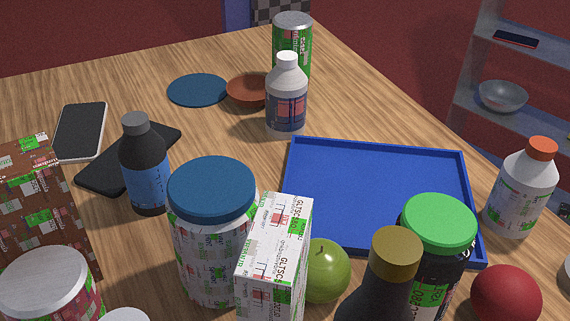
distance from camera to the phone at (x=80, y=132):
715 millimetres.
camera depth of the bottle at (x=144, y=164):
546 millimetres.
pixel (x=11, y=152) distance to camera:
429 millimetres.
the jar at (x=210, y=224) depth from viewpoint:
420 millimetres.
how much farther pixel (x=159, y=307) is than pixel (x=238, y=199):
80 millimetres.
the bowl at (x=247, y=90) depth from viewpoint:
816 millimetres.
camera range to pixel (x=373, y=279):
292 millimetres.
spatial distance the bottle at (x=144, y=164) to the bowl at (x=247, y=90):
313 millimetres.
